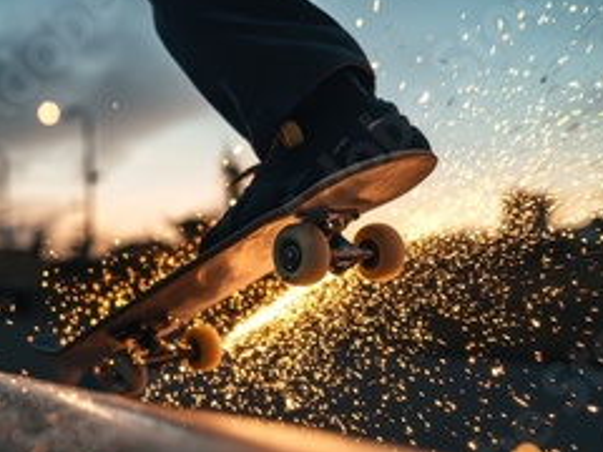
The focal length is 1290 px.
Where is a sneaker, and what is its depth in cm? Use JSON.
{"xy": [315, 161], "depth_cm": 157.4}
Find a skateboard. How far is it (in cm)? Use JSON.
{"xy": [237, 267], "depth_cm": 182.0}
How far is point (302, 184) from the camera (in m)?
1.580
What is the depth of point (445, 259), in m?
2.551
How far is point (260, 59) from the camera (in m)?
1.523
